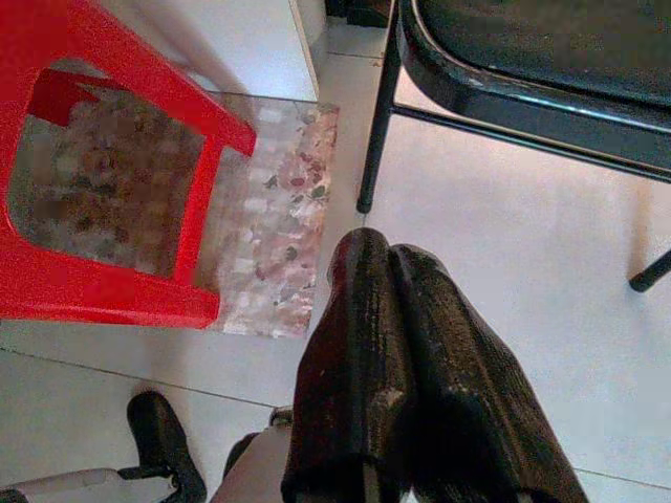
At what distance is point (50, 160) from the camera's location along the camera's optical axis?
67.3cm

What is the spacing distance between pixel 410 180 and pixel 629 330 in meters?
0.369

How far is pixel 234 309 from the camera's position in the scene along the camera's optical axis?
62.7cm

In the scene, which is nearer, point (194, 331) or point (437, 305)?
point (437, 305)

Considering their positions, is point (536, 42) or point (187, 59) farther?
point (187, 59)

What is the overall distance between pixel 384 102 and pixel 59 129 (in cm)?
55.1

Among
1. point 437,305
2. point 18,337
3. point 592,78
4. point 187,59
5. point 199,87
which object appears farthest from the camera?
point 18,337

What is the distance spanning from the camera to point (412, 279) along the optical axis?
0.074 meters

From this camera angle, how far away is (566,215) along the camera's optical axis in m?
0.611

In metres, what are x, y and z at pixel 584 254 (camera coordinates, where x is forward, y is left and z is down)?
(0.603, -0.354, 0.009)

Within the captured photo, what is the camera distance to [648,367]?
577mm

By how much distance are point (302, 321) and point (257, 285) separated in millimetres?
86

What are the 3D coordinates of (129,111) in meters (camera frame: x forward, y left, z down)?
(0.670, 0.330, -0.217)

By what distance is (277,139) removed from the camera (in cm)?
65.4

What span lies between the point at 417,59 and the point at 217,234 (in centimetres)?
46.6

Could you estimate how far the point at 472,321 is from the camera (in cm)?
6.6

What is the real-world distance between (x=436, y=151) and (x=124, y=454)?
63.6 cm

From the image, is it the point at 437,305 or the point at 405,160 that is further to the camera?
the point at 405,160

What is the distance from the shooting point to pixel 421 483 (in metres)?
0.062

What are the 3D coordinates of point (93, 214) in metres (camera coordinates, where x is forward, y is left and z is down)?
(0.657, 0.379, -0.053)

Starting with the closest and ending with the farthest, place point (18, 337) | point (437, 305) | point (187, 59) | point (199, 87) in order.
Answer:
point (437, 305)
point (199, 87)
point (187, 59)
point (18, 337)

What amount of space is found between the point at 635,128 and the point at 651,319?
0.486m

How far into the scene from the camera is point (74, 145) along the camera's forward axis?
672 millimetres
